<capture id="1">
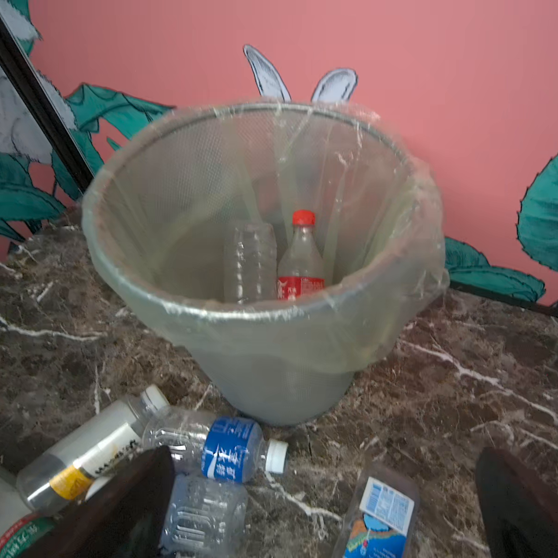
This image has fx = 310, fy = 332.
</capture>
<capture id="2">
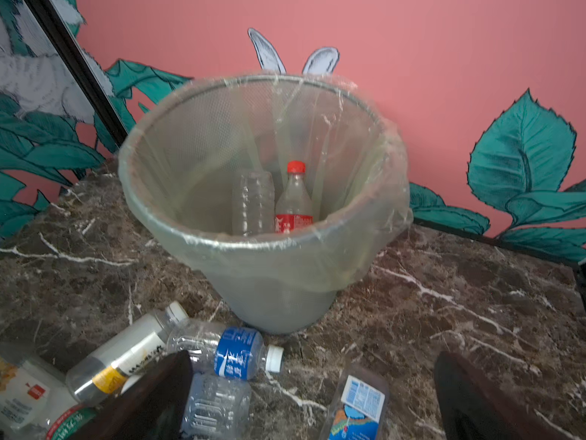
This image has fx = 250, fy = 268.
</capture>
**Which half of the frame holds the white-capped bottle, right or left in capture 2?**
Left.

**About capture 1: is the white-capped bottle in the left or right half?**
Left.

